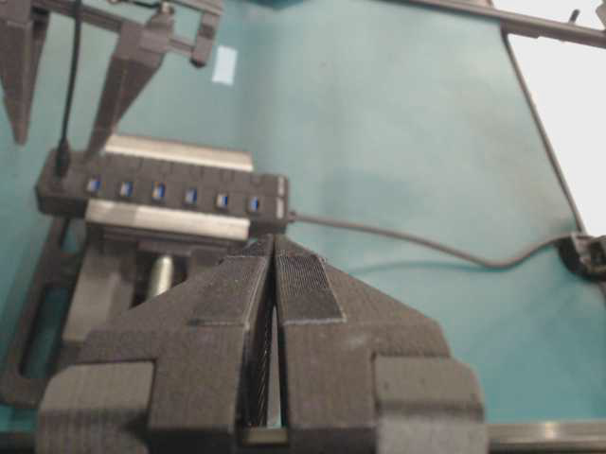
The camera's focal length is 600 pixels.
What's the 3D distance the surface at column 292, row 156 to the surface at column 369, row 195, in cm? 8
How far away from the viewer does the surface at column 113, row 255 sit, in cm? 38
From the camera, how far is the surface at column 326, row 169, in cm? 52
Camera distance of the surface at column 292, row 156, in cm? 52
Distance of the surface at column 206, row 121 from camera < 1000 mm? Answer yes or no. yes
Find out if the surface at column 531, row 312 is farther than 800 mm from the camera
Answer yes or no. no
